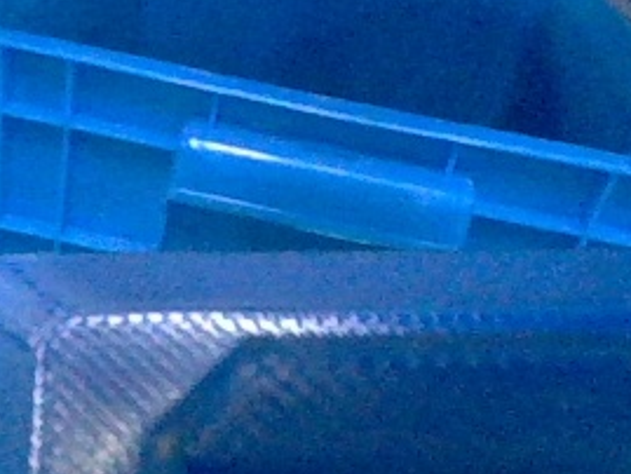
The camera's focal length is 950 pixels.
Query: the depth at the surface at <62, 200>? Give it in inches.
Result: approx. 13.8 in
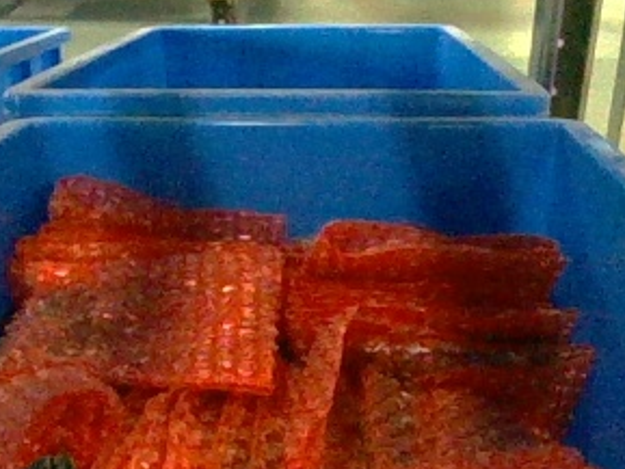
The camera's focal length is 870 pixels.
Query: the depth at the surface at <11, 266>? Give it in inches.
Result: approx. 18.8 in
